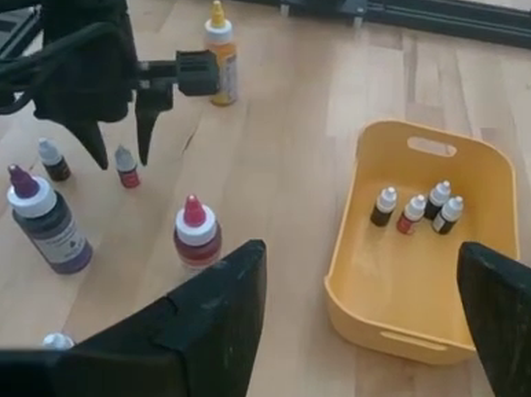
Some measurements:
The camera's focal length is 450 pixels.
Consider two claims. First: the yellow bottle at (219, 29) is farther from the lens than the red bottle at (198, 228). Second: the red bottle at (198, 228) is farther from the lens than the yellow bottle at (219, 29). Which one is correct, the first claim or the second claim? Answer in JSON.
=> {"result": "the first claim"}
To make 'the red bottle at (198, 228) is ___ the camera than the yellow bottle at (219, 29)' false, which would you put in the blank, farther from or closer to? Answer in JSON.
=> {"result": "farther from"}
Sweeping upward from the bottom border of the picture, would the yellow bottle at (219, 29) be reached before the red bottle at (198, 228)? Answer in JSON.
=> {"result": "no"}
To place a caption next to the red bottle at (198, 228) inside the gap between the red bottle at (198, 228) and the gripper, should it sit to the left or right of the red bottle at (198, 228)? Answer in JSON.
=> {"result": "right"}
